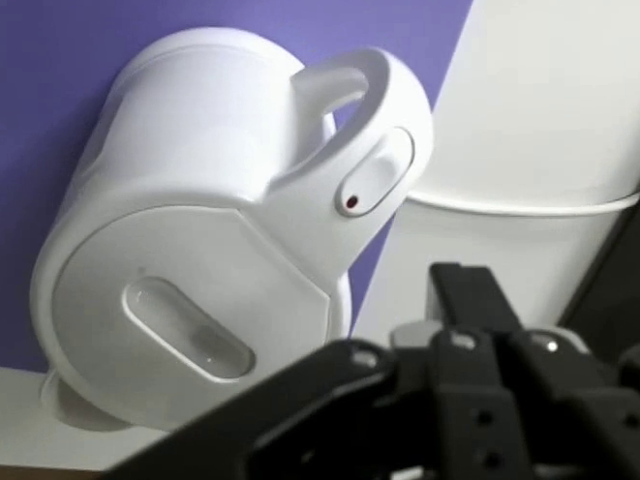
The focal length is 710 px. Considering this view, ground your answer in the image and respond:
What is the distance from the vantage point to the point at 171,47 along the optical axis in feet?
1.224

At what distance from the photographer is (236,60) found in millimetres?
354

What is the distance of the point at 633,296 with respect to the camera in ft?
1.632

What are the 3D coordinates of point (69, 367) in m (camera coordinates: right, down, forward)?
(-0.099, 0.050, 0.283)

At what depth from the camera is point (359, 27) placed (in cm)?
39.5

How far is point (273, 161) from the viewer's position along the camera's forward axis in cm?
27.7

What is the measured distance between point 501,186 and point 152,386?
0.865 feet

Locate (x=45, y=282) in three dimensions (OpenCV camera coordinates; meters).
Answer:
(-0.100, 0.015, 0.262)

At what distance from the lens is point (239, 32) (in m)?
0.390

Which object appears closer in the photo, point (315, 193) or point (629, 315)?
point (315, 193)

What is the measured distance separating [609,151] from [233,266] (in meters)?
0.291

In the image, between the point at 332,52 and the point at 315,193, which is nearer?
the point at 315,193

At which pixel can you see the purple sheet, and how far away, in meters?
(22, 105), 0.409 meters

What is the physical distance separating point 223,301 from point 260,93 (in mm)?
111

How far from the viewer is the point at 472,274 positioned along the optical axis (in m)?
0.162

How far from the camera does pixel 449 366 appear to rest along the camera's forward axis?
11.9cm

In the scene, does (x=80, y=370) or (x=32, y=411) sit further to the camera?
(x=32, y=411)

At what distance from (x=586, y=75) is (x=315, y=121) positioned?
0.184 m

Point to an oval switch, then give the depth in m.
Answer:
(377, 171), 0.255 m
